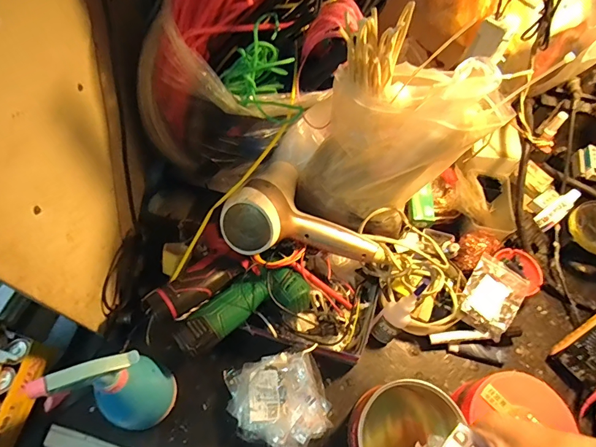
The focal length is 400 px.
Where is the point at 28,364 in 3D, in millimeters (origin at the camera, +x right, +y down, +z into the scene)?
(-339, 177, 498)

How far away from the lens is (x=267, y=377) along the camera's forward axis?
1.657 ft

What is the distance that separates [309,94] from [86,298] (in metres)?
0.367

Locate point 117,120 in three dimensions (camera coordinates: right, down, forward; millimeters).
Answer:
(-233, -134, 511)

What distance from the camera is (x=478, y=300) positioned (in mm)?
590

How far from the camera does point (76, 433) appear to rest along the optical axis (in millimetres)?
509

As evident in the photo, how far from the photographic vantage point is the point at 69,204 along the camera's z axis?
42.4cm

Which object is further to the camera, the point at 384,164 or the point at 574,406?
the point at 574,406

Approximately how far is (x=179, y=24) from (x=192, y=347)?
0.369 meters

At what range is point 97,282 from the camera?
19.42 inches

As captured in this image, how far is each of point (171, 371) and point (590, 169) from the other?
2.441 feet

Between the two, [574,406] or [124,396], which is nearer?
[124,396]

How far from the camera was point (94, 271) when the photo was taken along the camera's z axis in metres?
0.489

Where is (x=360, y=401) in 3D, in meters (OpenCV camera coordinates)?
(0.086, 0.247, 0.548)

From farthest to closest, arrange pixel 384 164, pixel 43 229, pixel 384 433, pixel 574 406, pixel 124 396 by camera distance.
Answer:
pixel 384 433
pixel 574 406
pixel 384 164
pixel 124 396
pixel 43 229

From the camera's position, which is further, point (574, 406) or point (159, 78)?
point (574, 406)

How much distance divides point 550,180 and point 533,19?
315 mm

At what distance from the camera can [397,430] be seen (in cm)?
64.9

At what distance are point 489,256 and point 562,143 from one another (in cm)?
27.3

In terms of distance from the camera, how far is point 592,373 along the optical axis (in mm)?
559

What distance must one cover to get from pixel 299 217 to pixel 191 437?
0.317 metres

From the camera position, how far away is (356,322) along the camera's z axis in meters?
0.577

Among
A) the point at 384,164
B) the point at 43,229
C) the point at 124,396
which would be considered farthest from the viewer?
the point at 384,164
